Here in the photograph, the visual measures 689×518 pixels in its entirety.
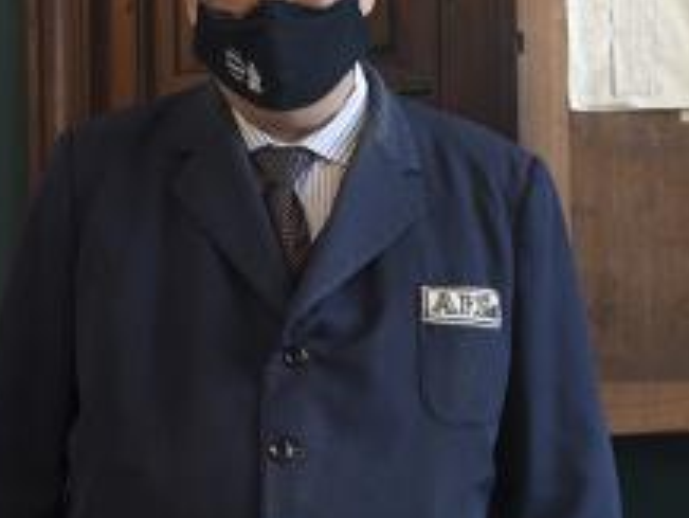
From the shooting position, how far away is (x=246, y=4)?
136 cm

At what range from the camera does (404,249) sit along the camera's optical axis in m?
1.39

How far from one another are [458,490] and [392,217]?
276 mm

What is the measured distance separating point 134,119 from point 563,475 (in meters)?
0.59

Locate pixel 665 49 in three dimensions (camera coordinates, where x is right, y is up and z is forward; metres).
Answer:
(0.42, 0.27, 1.87)

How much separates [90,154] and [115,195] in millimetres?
78

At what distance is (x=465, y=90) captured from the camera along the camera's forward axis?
2.09 m

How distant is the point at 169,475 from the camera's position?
51.9 inches

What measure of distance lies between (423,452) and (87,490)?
337 mm

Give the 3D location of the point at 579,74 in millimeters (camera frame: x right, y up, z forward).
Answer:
(307, 244, 1878)

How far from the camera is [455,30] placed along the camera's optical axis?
6.87ft

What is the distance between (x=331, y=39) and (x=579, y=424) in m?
0.46

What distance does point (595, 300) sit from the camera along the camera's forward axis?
1.89 metres

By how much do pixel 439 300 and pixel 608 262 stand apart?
581 millimetres

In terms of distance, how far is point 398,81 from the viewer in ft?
6.91

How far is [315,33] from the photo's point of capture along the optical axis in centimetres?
135

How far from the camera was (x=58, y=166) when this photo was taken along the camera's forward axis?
147 centimetres

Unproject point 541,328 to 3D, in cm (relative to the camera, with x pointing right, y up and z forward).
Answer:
(19, -7, 141)
